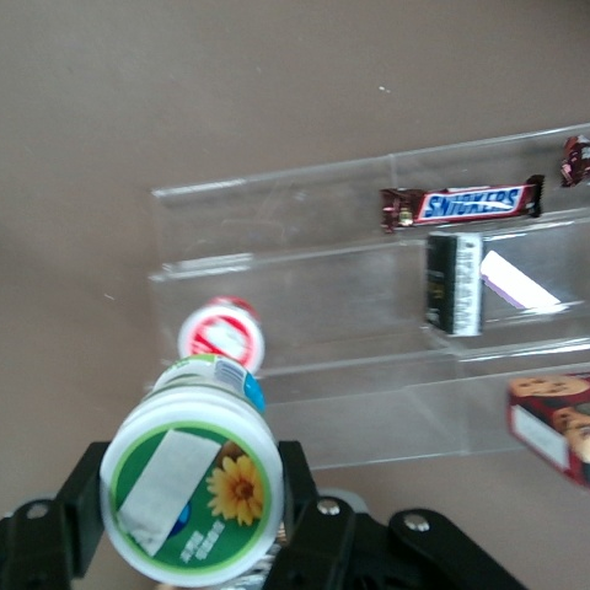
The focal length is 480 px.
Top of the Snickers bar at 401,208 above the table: 5.0 centimetres
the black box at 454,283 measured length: 7.4 centimetres
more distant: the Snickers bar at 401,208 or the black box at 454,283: The Snickers bar
